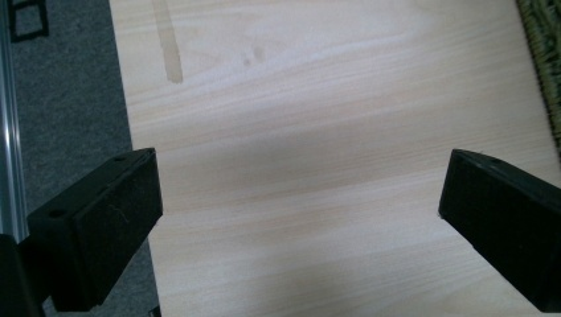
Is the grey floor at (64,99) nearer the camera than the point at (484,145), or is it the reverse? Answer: The point at (484,145) is the nearer one.
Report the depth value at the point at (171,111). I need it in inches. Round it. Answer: Approximately 7 inches.
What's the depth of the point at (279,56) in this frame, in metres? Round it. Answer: Close to 0.17 metres.
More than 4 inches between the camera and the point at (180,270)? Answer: Yes.
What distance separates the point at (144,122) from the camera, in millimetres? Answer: I'd say 170 millimetres.
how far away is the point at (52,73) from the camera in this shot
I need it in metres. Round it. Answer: About 0.83 metres.
